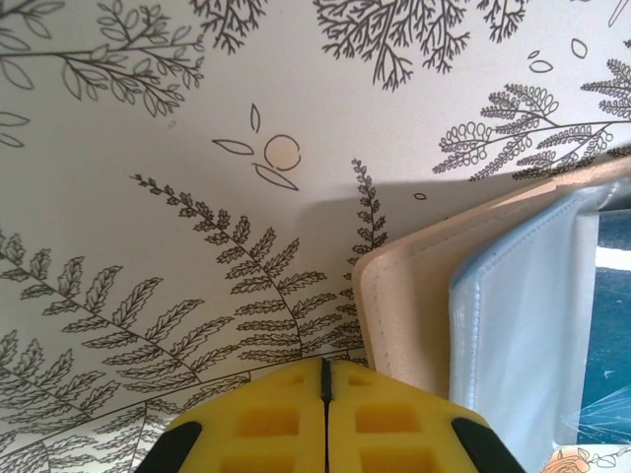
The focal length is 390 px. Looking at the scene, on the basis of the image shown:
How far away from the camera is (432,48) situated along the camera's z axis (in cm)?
7.8

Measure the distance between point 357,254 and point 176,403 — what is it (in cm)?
5.6

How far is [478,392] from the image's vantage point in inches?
3.66

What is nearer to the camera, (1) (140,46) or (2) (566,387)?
(1) (140,46)

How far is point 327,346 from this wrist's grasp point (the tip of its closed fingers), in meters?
0.007

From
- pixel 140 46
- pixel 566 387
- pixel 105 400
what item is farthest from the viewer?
pixel 566 387

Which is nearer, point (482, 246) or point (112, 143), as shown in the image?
point (112, 143)

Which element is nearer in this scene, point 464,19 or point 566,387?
point 464,19

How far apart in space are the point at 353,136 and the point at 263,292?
39 mm

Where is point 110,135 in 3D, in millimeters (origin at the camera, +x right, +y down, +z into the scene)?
(-37, -18, 68)

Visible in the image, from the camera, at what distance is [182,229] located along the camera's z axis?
77 mm

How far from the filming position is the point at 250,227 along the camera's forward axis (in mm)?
81

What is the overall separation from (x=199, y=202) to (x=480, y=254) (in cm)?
6.1

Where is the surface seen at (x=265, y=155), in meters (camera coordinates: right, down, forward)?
(-0.011, -0.016, 0.077)

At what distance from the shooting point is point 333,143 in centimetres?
8.0

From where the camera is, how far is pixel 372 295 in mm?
89

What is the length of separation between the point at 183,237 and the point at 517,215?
0.257ft

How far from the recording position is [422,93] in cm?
8.1

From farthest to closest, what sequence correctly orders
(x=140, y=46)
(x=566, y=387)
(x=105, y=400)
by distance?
1. (x=566, y=387)
2. (x=105, y=400)
3. (x=140, y=46)

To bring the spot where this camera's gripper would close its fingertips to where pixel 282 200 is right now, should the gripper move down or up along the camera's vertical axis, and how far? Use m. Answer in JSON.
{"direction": "up", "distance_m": 0.042}

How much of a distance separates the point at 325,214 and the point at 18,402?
0.077 m

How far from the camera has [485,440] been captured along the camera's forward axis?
0.056 m

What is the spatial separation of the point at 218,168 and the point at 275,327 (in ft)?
0.129

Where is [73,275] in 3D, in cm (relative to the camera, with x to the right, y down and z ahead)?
(-4.8, 0.8, 7.5)

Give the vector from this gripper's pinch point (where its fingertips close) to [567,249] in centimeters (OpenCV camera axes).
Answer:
(6.3, -3.1, 0.5)

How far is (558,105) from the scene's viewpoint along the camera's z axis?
91 millimetres

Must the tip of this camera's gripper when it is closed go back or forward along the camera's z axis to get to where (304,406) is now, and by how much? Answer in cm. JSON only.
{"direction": "back", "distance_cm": 2.6}
